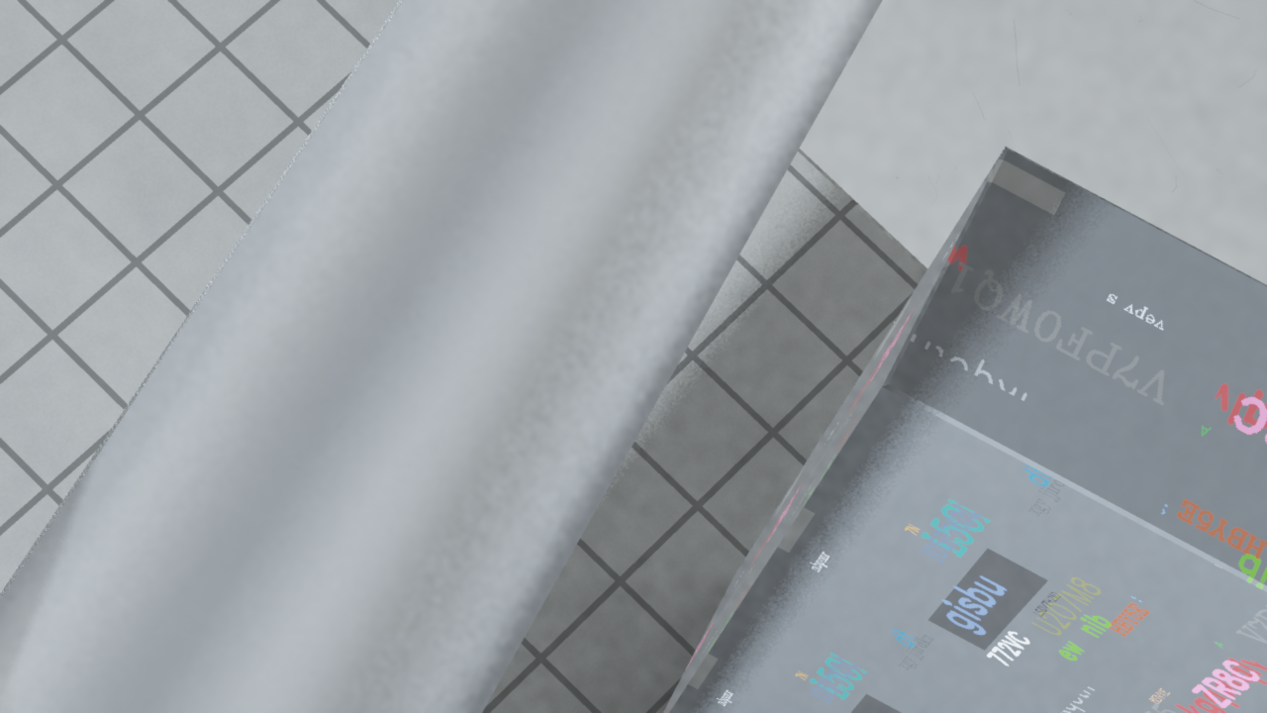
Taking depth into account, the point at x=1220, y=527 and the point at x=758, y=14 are 274 millimeters apart.
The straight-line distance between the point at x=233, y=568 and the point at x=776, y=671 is 480 millimeters.
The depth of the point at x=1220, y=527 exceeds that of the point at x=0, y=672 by 312 millimeters.
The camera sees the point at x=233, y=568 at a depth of 396 millimeters.
